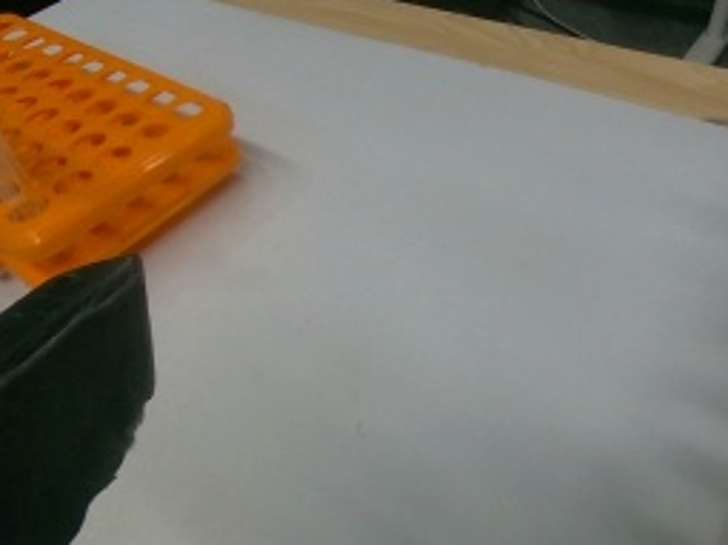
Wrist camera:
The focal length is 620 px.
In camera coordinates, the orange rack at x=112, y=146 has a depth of 304mm.
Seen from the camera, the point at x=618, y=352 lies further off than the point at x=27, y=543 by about 183mm.
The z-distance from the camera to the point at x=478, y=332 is 261mm.
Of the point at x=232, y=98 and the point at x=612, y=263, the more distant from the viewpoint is the point at x=232, y=98.
